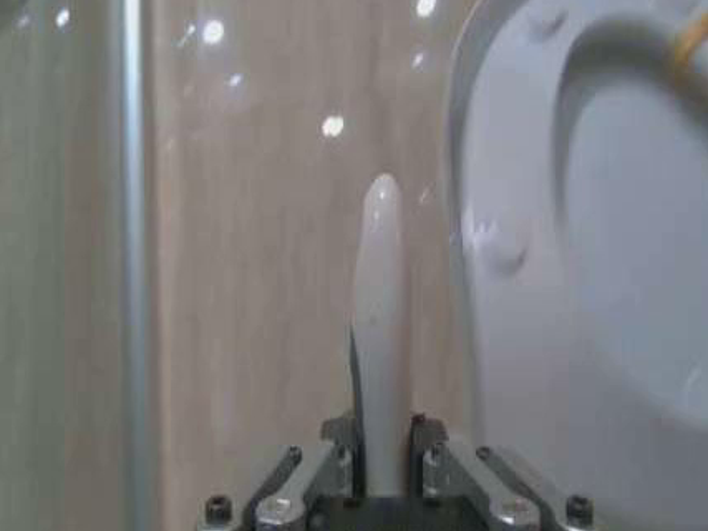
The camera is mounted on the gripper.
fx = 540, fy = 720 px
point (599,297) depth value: 19 inches
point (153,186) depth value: 32 inches
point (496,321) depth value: 16 inches
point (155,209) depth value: 32 inches
